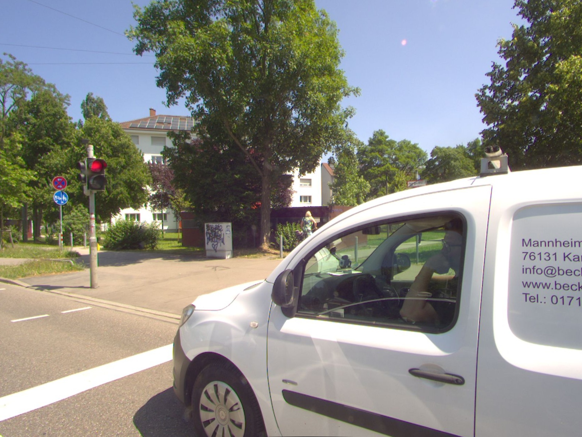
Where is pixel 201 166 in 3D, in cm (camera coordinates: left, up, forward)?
(419, 232, 1704)

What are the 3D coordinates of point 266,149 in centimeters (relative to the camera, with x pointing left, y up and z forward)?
(107, 300, 1625)

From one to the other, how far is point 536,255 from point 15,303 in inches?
351

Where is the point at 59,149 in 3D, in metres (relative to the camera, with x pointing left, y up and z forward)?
(21.53, 6.13, 34.40)

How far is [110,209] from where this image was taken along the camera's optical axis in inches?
1218

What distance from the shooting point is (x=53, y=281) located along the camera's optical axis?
9.94 meters

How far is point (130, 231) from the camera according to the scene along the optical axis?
20.2 metres

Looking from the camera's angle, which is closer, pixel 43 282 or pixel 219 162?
pixel 43 282

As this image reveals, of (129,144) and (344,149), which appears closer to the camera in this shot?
(344,149)

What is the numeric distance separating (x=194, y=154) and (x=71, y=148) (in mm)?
20382

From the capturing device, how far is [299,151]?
52.4 ft

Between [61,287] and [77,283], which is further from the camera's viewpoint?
[77,283]

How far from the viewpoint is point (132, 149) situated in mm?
31841

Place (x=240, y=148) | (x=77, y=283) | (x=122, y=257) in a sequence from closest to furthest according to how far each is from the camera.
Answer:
(x=77, y=283)
(x=122, y=257)
(x=240, y=148)

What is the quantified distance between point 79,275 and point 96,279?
2231 mm

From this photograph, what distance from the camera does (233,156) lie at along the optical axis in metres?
15.8

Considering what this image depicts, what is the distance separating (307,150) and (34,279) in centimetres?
1005

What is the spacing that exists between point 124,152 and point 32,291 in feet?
79.2

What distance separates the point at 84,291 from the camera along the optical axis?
27.9 feet

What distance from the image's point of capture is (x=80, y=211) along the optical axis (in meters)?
26.9

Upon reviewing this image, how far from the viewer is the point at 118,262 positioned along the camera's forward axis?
13.5 m

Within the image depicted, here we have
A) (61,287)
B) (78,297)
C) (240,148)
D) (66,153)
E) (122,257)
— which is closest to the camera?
(78,297)

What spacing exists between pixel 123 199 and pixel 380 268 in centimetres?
2981
